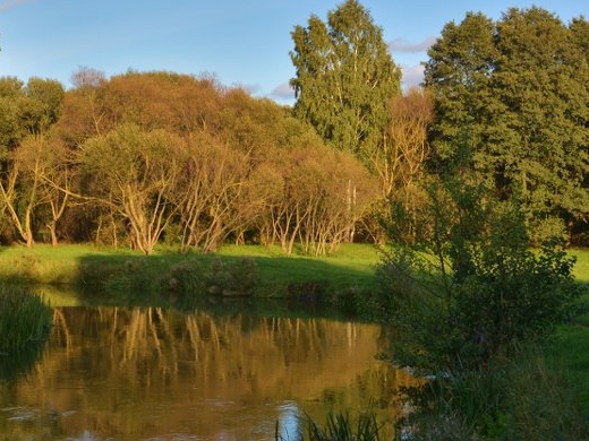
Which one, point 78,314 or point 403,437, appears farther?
point 78,314

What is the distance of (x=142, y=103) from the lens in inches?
1869

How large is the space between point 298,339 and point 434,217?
10.9 meters

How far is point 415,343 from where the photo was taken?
48.4ft

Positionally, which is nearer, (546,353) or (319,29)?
(546,353)

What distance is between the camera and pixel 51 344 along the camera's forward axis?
2373cm

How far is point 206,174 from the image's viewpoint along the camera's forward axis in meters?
41.7

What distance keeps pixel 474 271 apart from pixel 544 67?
124ft

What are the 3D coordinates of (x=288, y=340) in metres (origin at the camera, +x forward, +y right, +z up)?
(24.94, -0.17, -3.07)

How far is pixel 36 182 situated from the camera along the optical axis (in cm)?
4620

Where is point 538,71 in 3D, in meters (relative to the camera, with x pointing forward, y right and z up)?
(49.26, 11.56, 7.14)

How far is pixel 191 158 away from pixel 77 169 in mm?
7721

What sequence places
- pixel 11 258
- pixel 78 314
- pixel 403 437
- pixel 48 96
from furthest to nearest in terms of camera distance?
pixel 48 96, pixel 11 258, pixel 78 314, pixel 403 437

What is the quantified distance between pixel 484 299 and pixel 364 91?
39941 millimetres

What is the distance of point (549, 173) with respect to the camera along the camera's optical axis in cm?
4821

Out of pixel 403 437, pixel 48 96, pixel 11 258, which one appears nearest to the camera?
pixel 403 437

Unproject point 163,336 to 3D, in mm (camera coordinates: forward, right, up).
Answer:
(25921, -3498, -3118)

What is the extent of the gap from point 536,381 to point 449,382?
312cm

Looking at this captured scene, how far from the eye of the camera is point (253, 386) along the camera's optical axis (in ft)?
60.7

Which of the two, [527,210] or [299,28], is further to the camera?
[299,28]

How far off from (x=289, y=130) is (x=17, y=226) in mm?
14714

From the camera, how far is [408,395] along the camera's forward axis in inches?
644

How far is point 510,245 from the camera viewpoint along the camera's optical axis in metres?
14.1
